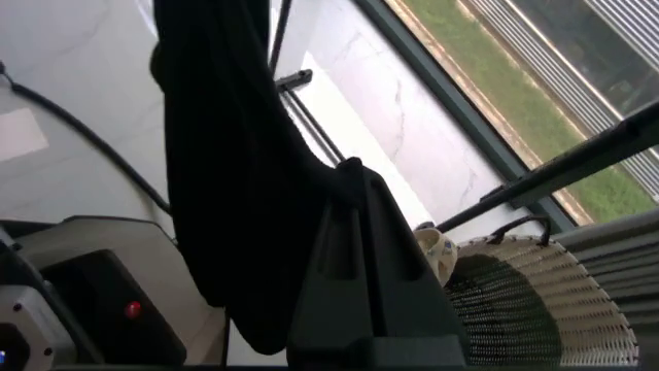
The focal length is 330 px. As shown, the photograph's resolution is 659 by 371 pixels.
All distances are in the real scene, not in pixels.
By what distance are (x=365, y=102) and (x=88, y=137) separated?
92.3 cm

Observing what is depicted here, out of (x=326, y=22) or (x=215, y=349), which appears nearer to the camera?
(x=215, y=349)

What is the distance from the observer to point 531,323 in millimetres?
848

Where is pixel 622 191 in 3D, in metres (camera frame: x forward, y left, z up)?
(1.133, -1.019, -0.017)

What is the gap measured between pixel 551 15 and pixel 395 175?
743 mm

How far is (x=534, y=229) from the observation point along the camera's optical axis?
1312mm

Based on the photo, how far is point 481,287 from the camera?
0.910 m

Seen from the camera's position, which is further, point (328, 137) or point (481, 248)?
point (328, 137)

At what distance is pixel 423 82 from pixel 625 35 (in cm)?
66.4

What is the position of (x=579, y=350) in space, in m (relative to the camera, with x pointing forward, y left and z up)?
(0.758, -0.582, -0.382)

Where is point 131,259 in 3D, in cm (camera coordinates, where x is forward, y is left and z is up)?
(62.6, 37.5, -13.9)

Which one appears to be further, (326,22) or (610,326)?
(326,22)

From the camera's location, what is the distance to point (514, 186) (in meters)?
0.631

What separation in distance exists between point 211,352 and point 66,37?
101.8 cm

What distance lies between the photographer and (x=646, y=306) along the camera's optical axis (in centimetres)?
97.5

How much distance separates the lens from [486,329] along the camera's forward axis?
0.945 meters

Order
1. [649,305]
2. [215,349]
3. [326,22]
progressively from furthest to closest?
[326,22] > [649,305] > [215,349]

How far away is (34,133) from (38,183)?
14.4 cm

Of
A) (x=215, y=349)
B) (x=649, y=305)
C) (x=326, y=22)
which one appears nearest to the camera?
(x=215, y=349)

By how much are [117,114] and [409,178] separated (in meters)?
0.964

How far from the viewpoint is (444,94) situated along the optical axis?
1.410 metres

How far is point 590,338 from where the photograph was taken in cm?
75.1

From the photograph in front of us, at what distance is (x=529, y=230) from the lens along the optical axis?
4.307ft
